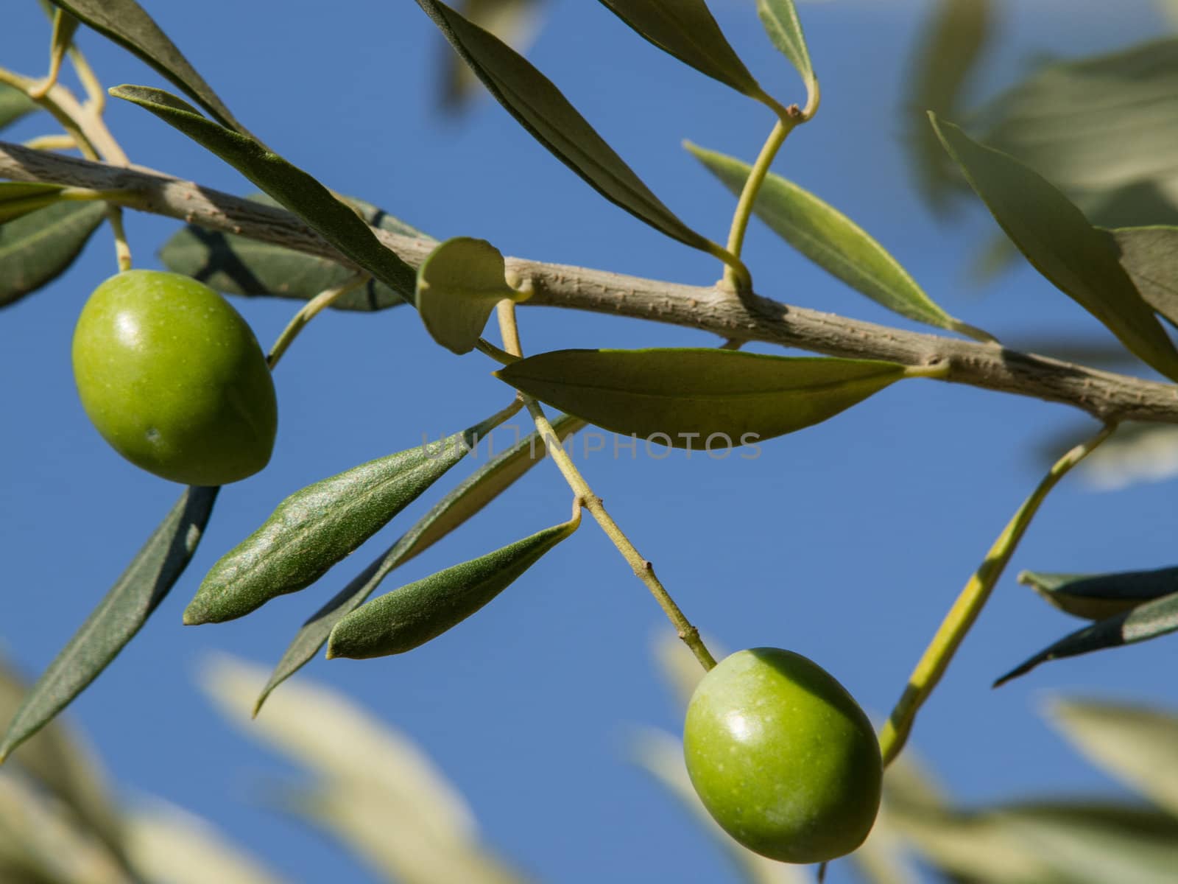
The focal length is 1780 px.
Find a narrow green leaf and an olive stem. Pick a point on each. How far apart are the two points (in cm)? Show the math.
Narrow green leaf: pixel (700, 390), depth ≈ 16.8 cm
Olive stem: pixel (596, 502), depth ≈ 17.0 cm
Difference in the image plane ≈ 1.4 cm
Depth difference = 17.0 − 16.8 = 0.2 cm
Distance = √(difference in the image plane² + depth difference²) = √(1.4² + 0.2²) = 1.4 cm
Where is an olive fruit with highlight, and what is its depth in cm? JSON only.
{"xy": [174, 379], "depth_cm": 18.0}
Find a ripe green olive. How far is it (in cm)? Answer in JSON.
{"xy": [783, 757], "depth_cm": 16.3}
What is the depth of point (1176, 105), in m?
0.240
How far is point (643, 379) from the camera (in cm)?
16.4
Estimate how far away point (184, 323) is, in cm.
18.2
